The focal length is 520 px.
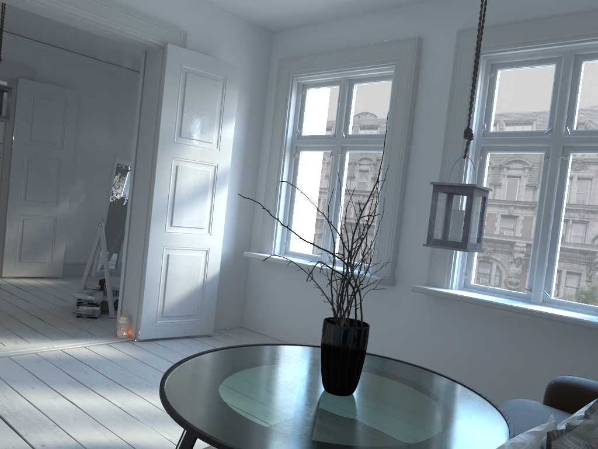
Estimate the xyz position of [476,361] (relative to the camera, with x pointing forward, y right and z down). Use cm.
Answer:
(347, 119, 85)

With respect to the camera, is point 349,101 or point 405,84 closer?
point 405,84

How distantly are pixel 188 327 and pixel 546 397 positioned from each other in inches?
113

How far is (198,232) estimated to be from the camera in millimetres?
4345

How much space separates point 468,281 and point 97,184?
17.0ft

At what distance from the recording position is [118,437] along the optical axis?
98.3 inches

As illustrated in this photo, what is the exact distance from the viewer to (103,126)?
22.6ft

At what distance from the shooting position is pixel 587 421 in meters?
1.31

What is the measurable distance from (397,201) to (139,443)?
2.37 m

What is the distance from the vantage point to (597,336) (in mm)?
3000

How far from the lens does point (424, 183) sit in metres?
3.77

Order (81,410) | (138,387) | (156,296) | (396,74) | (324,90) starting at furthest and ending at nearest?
1. (324,90)
2. (156,296)
3. (396,74)
4. (138,387)
5. (81,410)

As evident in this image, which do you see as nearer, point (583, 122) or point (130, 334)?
point (583, 122)

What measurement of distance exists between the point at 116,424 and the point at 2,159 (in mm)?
4881

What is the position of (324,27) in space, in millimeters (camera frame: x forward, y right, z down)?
(4462, 219, -1780)

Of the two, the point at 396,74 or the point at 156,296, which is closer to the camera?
the point at 396,74

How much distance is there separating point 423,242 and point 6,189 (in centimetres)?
499

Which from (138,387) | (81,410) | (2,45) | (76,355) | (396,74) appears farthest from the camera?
(2,45)

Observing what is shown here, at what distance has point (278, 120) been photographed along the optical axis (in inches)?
185

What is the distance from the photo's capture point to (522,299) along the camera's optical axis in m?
3.32

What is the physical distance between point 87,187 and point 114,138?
0.76 m

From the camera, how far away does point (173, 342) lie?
422 cm

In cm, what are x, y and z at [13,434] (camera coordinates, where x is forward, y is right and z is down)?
(241, -133, 93)
